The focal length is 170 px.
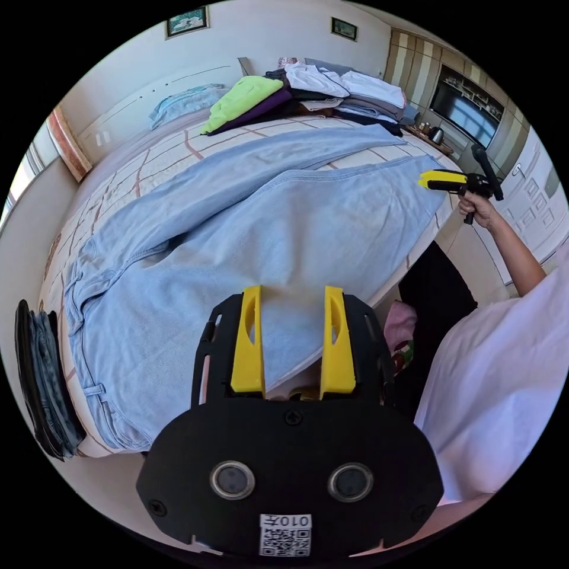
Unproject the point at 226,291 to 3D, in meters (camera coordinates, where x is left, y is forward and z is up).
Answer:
(0.076, 0.203, -0.001)

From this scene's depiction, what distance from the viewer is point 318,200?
249 millimetres

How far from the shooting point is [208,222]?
22.9 cm

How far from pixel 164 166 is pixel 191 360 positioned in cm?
57.6

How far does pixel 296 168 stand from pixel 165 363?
40.7cm

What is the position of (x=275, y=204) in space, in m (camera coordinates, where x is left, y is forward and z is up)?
(0.014, 0.223, 0.124)

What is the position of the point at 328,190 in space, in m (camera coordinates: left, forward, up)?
(-0.076, 0.262, 0.179)

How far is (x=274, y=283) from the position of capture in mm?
205

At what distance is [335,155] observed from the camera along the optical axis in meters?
0.328

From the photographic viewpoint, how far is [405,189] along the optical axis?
0.300m

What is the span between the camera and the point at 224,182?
11.25 inches

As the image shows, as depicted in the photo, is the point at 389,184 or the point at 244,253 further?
the point at 389,184

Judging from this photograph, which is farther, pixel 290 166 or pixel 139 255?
pixel 290 166

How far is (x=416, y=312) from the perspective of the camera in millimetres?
457

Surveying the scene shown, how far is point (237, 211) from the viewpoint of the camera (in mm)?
231

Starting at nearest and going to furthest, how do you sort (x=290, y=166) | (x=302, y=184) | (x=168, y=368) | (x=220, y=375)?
(x=220, y=375), (x=168, y=368), (x=302, y=184), (x=290, y=166)

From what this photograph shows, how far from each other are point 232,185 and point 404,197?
373mm

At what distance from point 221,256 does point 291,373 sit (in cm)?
18.7

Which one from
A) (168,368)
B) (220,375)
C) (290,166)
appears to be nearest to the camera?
(220,375)

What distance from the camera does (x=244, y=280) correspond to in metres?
0.206

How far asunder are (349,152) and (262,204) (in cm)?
35.3

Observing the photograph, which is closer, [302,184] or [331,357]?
[331,357]

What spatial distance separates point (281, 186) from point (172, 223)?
0.566 ft
